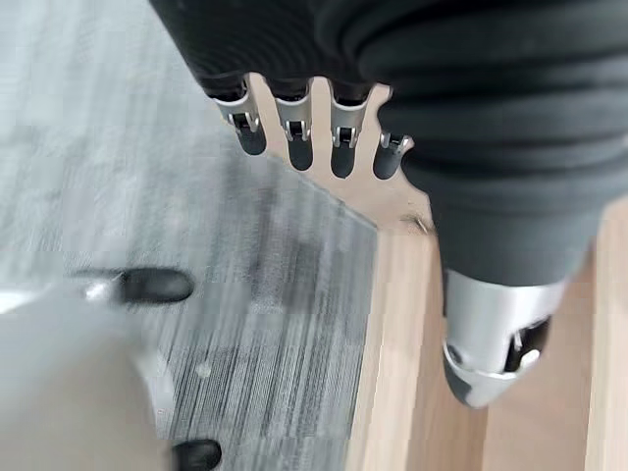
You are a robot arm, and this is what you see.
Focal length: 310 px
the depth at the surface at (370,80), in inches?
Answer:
about 2.4 in
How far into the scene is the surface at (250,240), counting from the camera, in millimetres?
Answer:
about 585 mm
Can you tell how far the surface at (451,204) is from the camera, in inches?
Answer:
about 2.7 in
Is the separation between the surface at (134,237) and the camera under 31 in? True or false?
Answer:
true
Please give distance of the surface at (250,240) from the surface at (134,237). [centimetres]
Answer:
about 19.0 cm
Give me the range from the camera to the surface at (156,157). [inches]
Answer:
about 20.6 in
